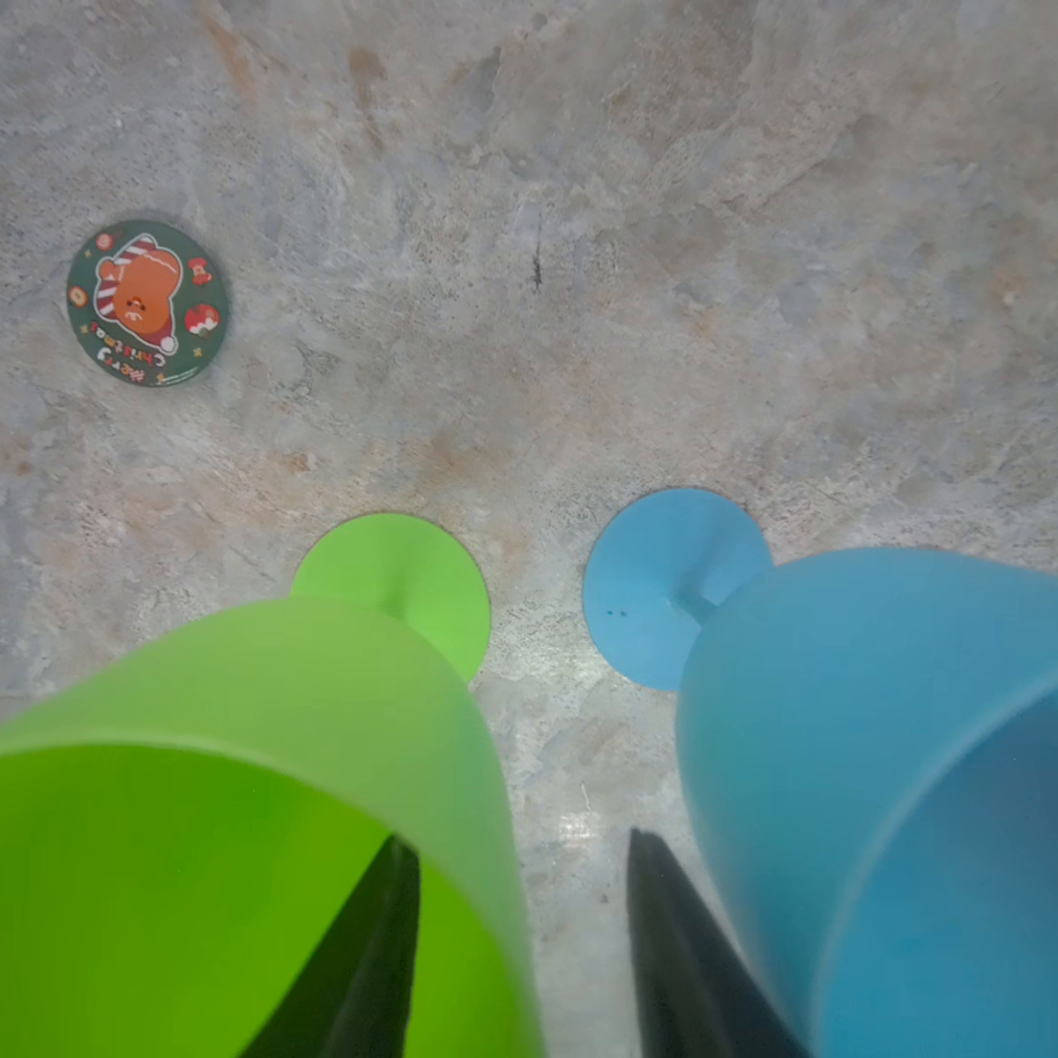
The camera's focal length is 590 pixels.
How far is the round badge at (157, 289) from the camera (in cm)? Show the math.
Physical size ≈ 4.9 cm
Opposite edges: (97, 363), (196, 243)
Apparent size = √((196 - 97)² + (363 - 243)²) = 156 px
Distance = focal length × physical size / apparent size = 590 × 4.9 / 156 = 18.5 cm
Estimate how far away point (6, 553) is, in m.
0.208
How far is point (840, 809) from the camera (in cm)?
6.9
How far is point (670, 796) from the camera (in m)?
0.245
